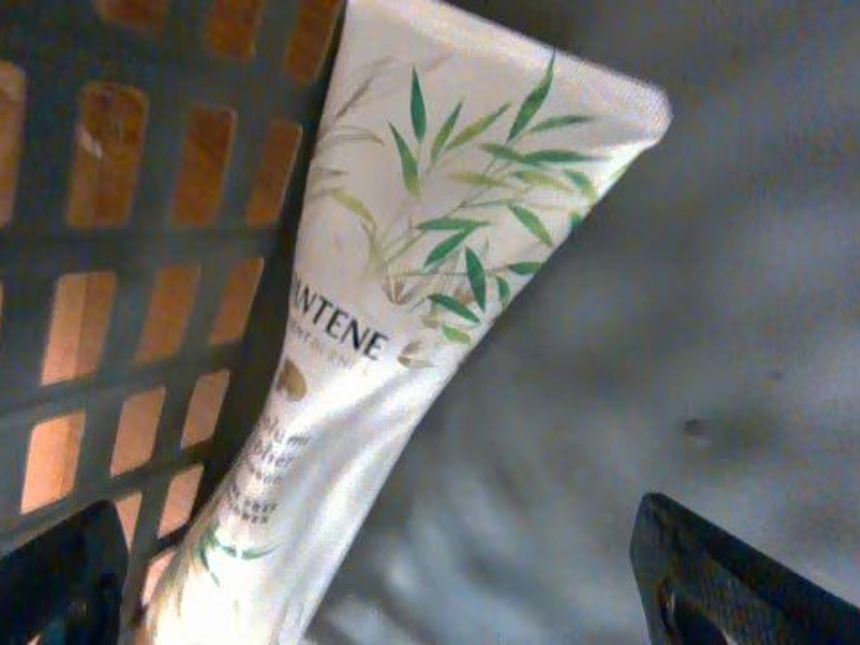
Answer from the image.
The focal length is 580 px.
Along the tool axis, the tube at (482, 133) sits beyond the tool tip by 4.4 cm.
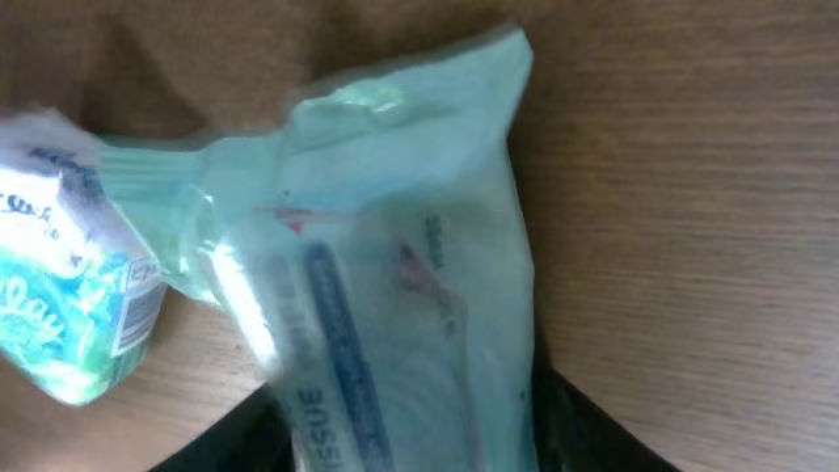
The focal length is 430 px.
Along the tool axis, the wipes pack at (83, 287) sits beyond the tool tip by 2.0 cm.
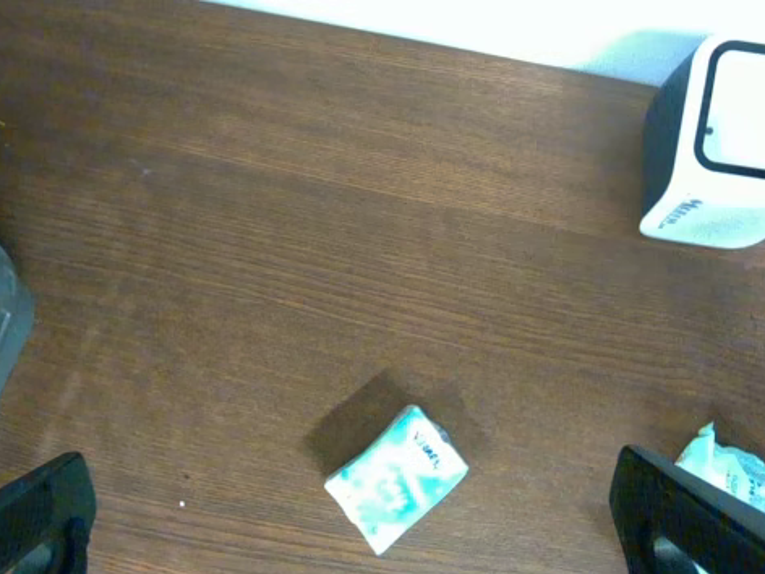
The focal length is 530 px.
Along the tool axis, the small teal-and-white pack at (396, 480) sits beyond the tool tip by 16.4 cm.
